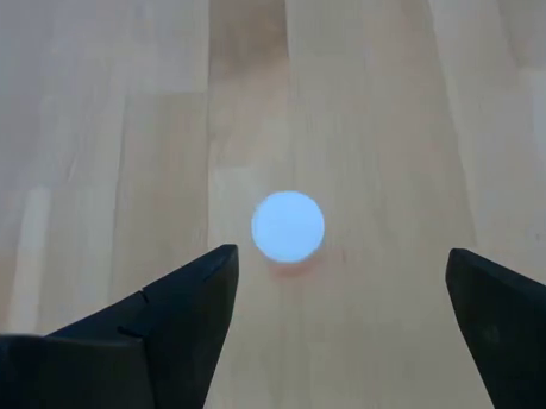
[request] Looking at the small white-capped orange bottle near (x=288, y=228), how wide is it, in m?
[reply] 0.026m
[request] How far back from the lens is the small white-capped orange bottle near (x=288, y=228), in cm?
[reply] 13.7cm
